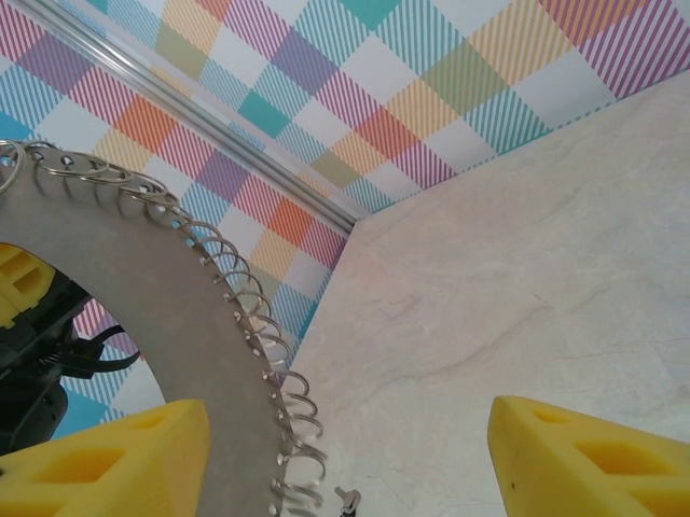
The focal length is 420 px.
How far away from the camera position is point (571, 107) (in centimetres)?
53.8

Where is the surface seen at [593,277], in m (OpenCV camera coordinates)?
(0.235, 0.016, 0.390)

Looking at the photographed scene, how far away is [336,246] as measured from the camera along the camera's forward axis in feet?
3.286

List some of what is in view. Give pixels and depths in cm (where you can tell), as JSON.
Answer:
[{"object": "keyring", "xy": [151, 280]}, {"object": "key", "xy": [346, 498], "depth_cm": 49.2}]

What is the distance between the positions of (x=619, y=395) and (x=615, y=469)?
30.3cm

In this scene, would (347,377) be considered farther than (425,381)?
Yes

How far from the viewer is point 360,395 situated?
585 mm

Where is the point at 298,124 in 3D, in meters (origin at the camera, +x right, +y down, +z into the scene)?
(-0.078, -0.253, 0.788)

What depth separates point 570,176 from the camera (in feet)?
1.592

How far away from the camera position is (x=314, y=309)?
94.3 centimetres

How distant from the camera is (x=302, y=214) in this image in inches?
38.10

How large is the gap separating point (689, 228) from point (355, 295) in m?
0.501

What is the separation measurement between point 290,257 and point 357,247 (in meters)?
0.156

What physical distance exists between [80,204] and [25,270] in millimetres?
33

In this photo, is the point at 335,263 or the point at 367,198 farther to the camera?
the point at 335,263

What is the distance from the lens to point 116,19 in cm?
73.2

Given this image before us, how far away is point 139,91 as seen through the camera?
0.827 m
